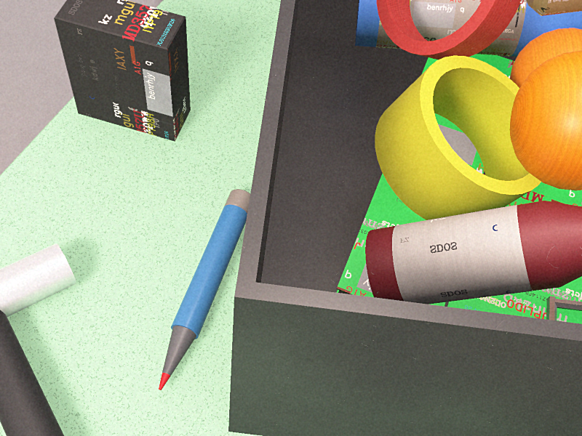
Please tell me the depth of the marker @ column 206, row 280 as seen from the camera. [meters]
0.420 m
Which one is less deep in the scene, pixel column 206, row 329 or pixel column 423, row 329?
Pixel column 423, row 329
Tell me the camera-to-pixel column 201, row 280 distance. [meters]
0.420 m
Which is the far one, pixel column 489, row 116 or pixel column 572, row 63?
Pixel column 489, row 116
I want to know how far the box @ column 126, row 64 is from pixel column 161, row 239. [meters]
0.112 m
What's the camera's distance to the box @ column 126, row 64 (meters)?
0.441 m
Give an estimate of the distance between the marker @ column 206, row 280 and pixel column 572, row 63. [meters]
0.234 m
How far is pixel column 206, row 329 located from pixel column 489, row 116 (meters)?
0.223 m
